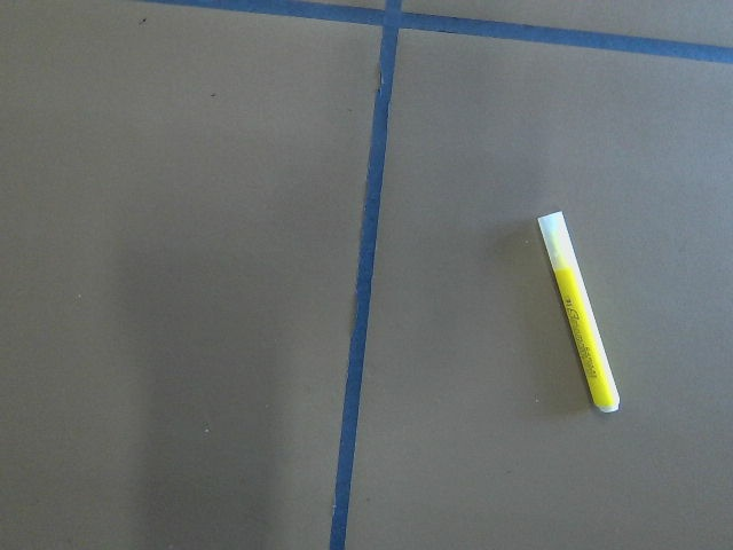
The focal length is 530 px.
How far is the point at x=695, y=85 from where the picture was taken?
About 34.1 centimetres.
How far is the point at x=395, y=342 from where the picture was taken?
About 34.5 centimetres.
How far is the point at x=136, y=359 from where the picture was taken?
About 34.4 centimetres.
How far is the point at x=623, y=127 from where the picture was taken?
About 34.2 centimetres.
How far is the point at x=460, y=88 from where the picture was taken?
About 34.1 centimetres.
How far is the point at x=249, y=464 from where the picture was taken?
About 34.6 centimetres.
